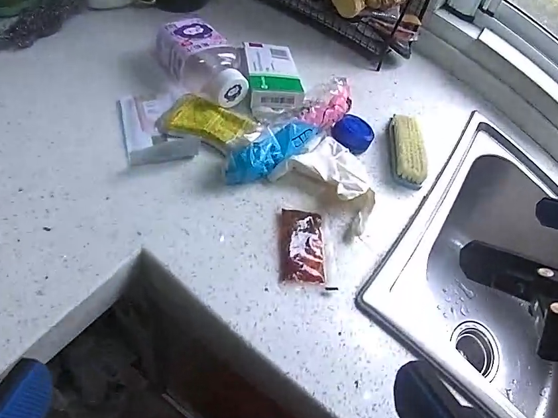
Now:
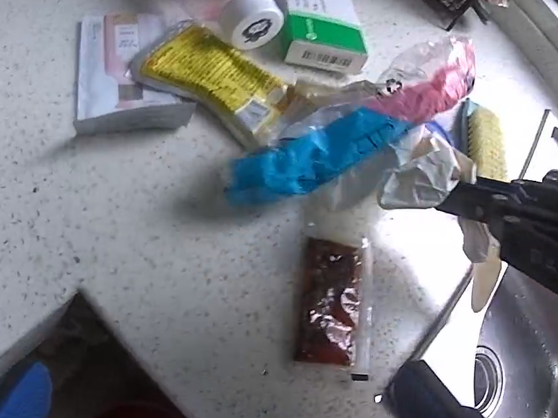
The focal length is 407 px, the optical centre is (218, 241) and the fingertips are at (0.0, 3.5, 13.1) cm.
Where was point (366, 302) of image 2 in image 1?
[328, 244]
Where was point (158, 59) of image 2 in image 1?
[173, 118]
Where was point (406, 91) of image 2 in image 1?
[315, 109]
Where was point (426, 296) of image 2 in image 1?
[372, 240]
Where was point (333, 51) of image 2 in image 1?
[280, 94]
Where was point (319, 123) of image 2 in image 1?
[271, 132]
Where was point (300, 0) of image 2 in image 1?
[257, 66]
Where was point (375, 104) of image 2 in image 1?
[300, 119]
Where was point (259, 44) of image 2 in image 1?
[236, 102]
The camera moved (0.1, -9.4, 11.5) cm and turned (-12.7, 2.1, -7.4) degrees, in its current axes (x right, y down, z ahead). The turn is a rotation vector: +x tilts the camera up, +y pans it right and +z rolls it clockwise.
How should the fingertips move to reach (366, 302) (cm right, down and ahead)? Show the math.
In image 1: (328, 244)
Lens distortion: small
Without the rotation = (328, 244) rotated by (12.7, -2.1, 7.4) degrees = (319, 167)
Shift in y = 167 - 302 = -135 px
Pixels from centre = 167 - 241 = -74 px
Depth = (focal length * move down - pixels from centre * move ahead) / shift = (407 * (-9.4) - (-74) * 11.5) / (-135) = (-3825.8 - (-851)) / (-135) = -2974.8 / (-135) = 22.0 cm
Right of the camera: about 8.5 cm
Down from the camera: about 3.5 cm
From the fingertips = (right, down, depth) - fingertips = (8.5, 3.5, 22.0) - (0.0, 3.5, 13.1) = (8.5, 0.0, 8.9) cm
Between the fingers? no
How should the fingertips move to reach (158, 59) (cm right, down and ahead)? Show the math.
In image 1: (173, 118)
Lens distortion: too large to triangulate
Estimated depth: about 22.6 cm
Right of the camera: about -3.7 cm
Down from the camera: about -10.9 cm
From the fingertips = (right, down, depth) - fingertips = (-3.7, -10.9, 22.6) - (0.0, 3.5, 13.1) = (-3.7, -14.4, 9.5) cm
Between the fingers? no
